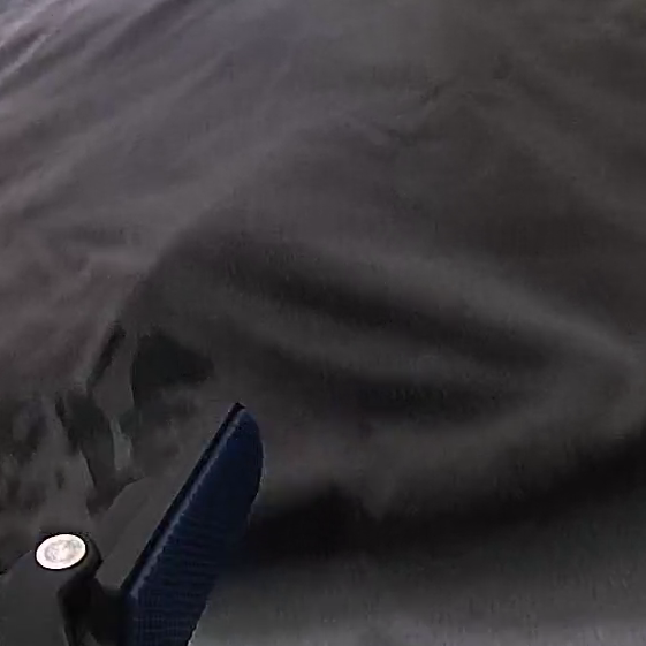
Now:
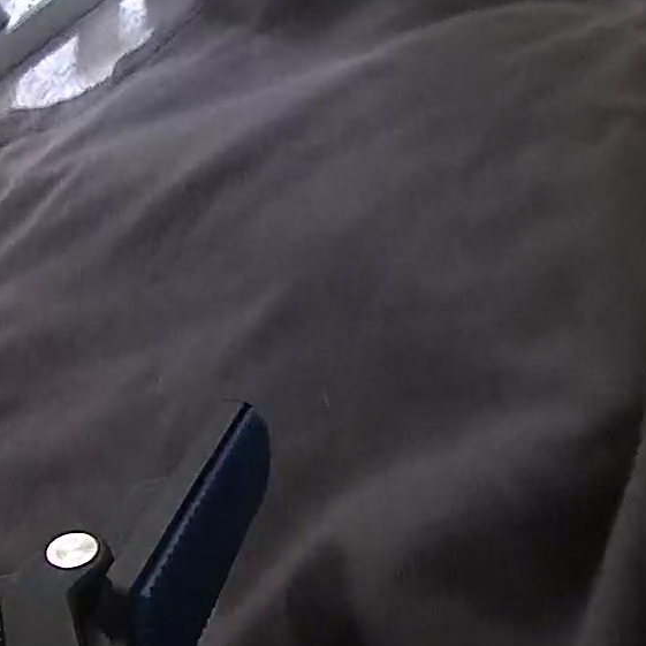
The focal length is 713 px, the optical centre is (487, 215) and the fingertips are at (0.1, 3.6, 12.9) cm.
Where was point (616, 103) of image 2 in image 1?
out of view
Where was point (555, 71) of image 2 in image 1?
out of view
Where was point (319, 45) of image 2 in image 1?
out of view
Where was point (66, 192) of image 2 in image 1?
[52, 35]
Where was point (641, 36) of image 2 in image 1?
out of view
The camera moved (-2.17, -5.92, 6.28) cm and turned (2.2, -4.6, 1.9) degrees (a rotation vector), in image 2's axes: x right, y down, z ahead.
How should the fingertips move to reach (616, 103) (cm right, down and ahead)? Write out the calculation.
Match in image 1: out of view, so can't triangulate
Depth by eye ≈ 16.2 cm
Right of the camera = (x - centre x) * depth / focal length = (616 - 487) * 16.2 / 713 = 2.9 cm
Down from the camera = (y - centre y) * depth / focal length = (103 - 215) * 16.2 / 713 = -2.5 cm
Offset = (right, down, depth) - fingertips = (2.9, -2.5, 16.2) - (0.1, 3.6, 12.9) = (2.8, -6.1, 3.3) cm
If I closed now, would that point be between the fingertips? no
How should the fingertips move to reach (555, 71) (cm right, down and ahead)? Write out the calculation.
Match in image 1: out of view, so can't triangulate
Depth by eye ≈ 17.6 cm
Right of the camera = (x - centre x) * depth / focal length = (555 - 487) * 17.6 / 713 = 1.7 cm
Down from the camera = (y - centre y) * depth / focal length = (71 - 215) * 17.6 / 713 = -3.6 cm
Offset = (right, down, depth) - fingertips = (1.7, -3.6, 17.6) - (0.1, 3.6, 12.9) = (1.6, -7.2, 4.7) cm
If I closed now, would that point be between the fingertips? no
